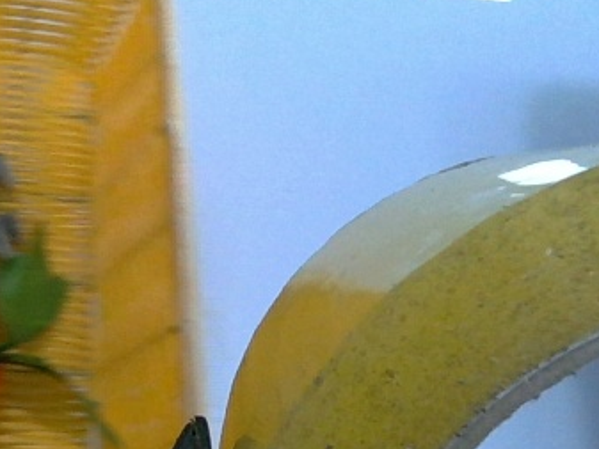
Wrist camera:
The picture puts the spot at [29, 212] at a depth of 31.9 cm.
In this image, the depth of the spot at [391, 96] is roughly 43.4 cm.
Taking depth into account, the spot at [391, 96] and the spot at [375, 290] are 37.4 cm apart.
